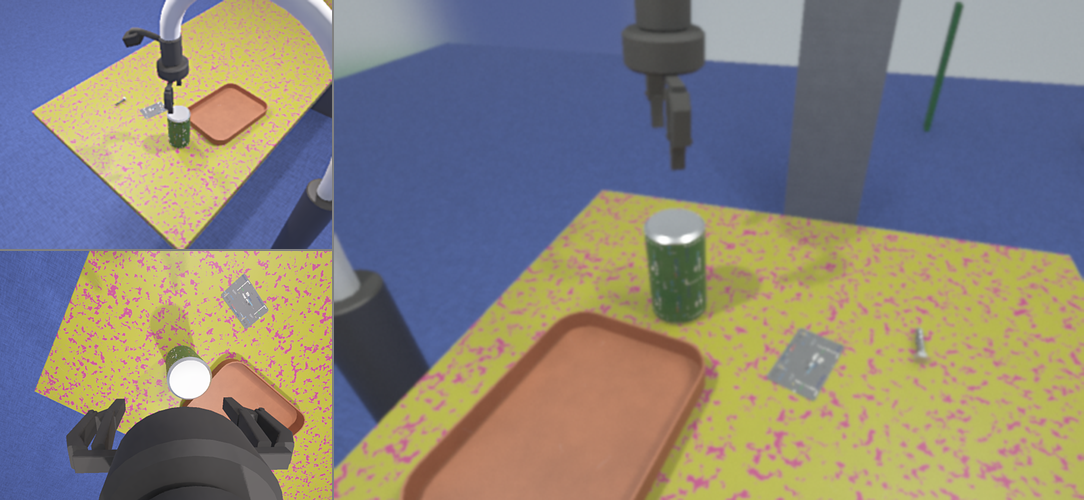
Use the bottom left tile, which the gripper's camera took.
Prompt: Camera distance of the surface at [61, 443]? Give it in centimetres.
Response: 151.0 centimetres

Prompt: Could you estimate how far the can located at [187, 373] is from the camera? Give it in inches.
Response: 9.5 inches

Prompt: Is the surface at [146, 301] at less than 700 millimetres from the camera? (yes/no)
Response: yes

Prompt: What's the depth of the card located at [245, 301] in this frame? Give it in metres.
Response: 0.326 metres

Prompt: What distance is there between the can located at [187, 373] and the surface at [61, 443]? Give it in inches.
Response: 66.9 inches

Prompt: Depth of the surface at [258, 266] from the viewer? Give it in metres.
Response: 0.309 metres

